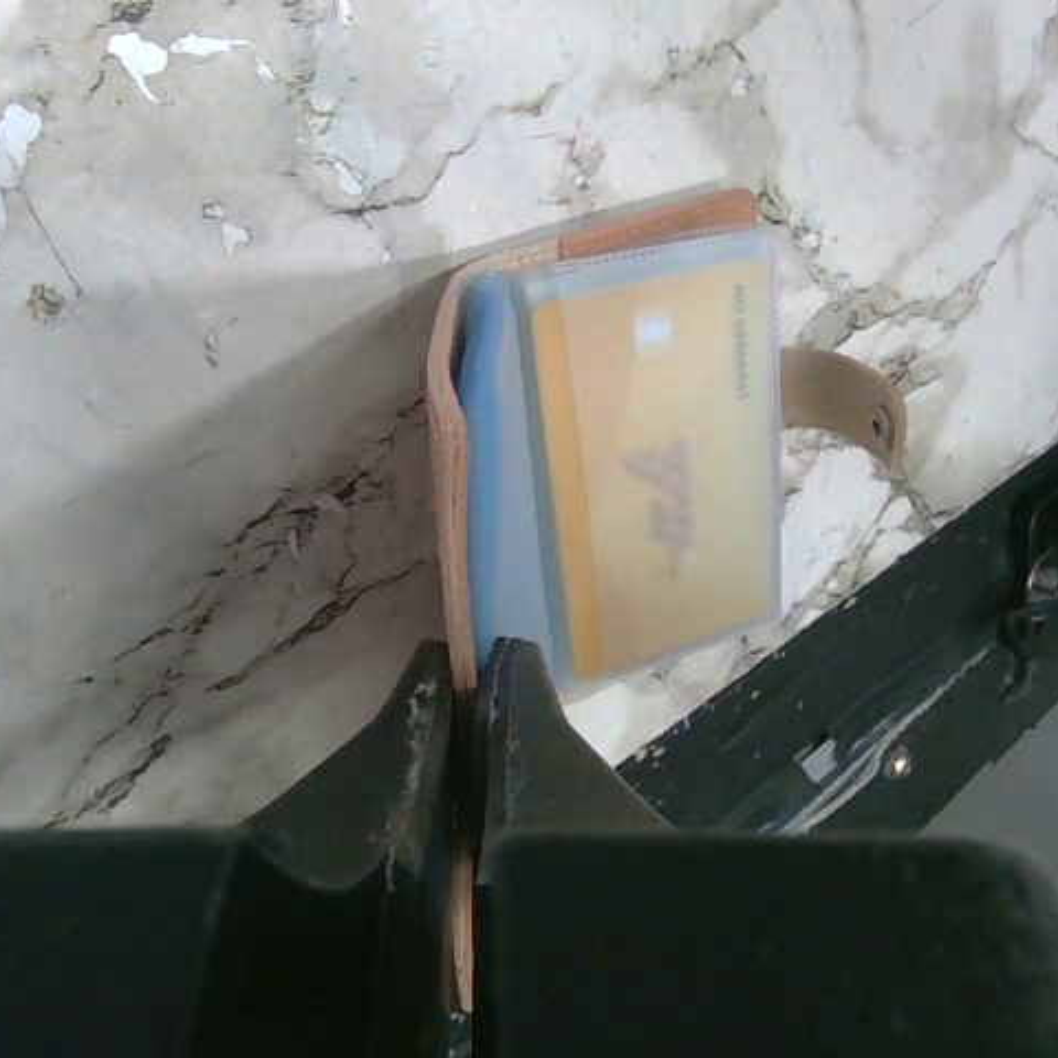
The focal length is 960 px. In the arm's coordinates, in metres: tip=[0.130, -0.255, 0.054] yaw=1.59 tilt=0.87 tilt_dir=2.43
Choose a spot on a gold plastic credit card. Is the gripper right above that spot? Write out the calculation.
Gold plastic credit card: pixel (653, 347)
Going straight down, the gripper lands at: (345, 590)
Offset right in the picture ≈ 0.060 m
Offset up in the picture ≈ 0.044 m
Picture right, in the arm's axes = (cos(yaw), sin(yaw)) = (cos(1.59), sin(1.59)) = (-0.019, 1.000)
Picture up, in the arm's axes = (-sin(yaw), cos(yaw)) = (-1.000, -0.019)
Move = offset right × picture right + offset up × picture up = 0.060 × (-0.019, 1.000) + 0.044 × (-1.000, -0.019) = (-0.045, 0.059) m
Goal = tip + move = (0.130, -0.255) + (-0.045, 0.059) = (0.085, -0.196) m
Length of the move = √((-0.045)² + 0.059²) = 0.074 m
Lined up (within 0.02 m)? 0.074 ≥ 0.02, so no
